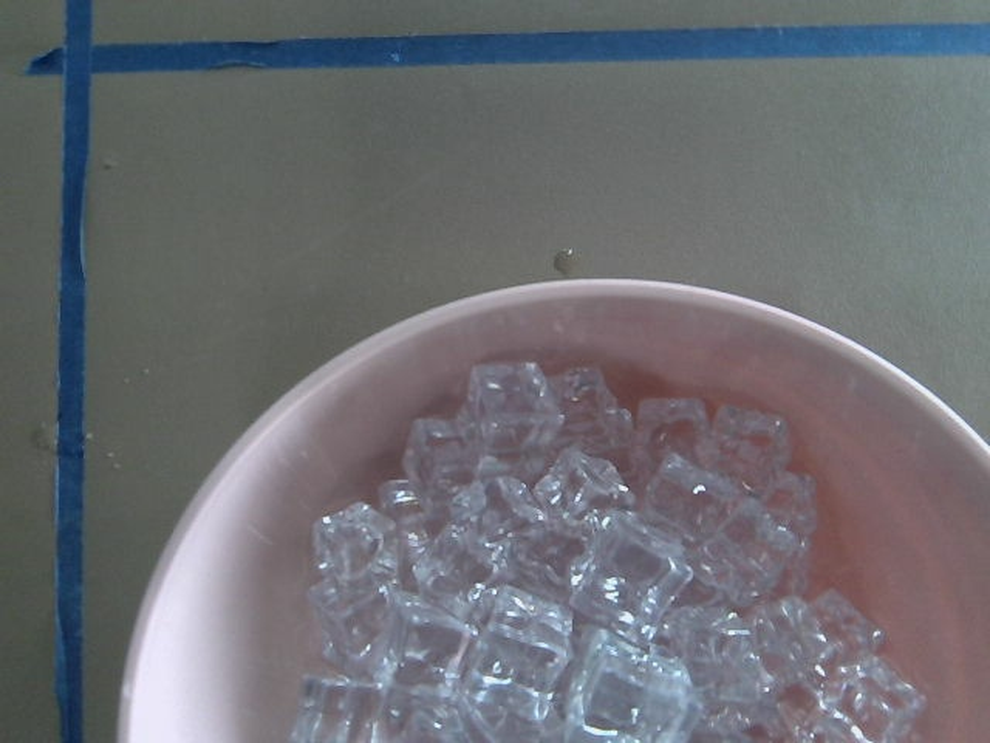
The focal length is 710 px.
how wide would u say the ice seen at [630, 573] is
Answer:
2.6 cm
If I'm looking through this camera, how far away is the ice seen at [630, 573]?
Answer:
19.6 cm
